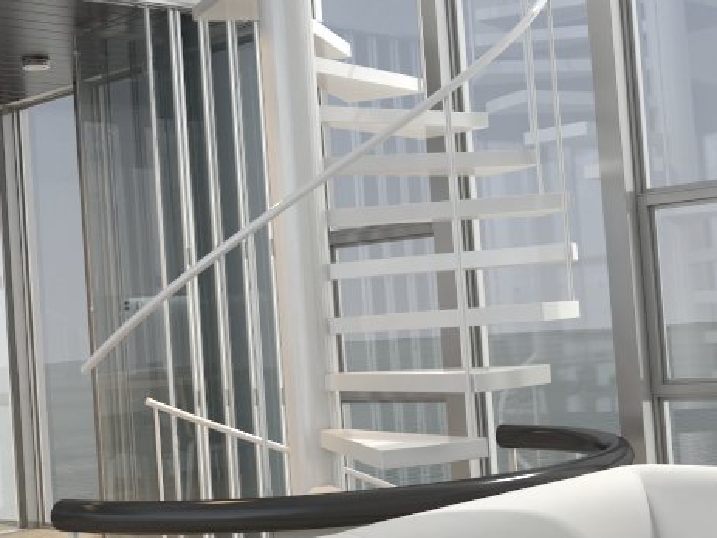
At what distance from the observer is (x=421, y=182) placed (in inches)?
253

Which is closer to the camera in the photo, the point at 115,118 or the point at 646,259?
the point at 646,259

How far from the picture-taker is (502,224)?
611cm

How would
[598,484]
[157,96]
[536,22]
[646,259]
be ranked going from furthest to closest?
[157,96], [536,22], [646,259], [598,484]

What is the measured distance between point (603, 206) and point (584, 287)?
1.29 ft

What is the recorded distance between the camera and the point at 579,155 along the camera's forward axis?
582 centimetres

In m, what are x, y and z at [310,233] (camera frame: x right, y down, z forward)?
(-0.17, -0.13, 4.98)

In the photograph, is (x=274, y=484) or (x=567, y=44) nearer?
(x=567, y=44)

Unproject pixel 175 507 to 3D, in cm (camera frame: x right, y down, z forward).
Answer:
(-53, 69, 398)

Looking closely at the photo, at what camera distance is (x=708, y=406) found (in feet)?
17.8

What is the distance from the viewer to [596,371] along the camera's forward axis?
228 inches

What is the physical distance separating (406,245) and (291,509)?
2754mm

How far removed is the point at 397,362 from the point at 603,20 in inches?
76.0

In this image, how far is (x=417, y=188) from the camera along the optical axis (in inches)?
254

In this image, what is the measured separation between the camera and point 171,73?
6.32 meters

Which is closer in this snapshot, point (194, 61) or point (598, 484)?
point (598, 484)

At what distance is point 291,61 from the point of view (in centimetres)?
500

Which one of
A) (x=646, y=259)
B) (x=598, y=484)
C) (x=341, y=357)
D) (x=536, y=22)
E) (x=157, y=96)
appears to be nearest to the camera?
(x=598, y=484)

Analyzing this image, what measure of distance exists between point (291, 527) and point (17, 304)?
17.1 feet

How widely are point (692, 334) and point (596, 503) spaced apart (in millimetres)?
2000

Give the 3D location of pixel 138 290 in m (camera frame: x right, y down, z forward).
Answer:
(-1.02, 0.10, 6.34)

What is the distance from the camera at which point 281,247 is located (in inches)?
197

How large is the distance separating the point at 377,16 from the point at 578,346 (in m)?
1.91
